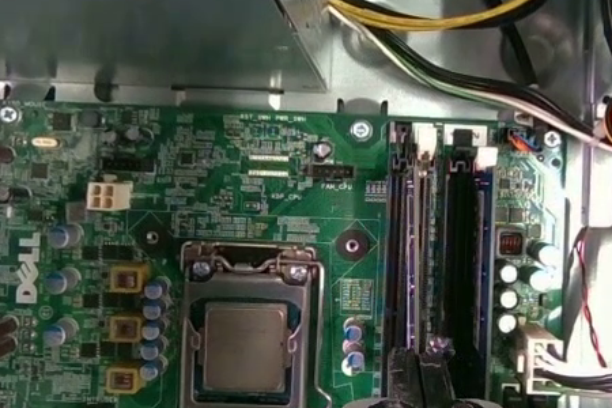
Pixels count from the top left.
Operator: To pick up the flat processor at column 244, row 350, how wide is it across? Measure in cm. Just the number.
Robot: 3.0
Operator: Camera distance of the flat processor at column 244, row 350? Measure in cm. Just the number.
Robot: 19.5
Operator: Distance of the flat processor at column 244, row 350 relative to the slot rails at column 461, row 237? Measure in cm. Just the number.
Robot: 8.9
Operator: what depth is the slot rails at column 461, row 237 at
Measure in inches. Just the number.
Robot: 7.6
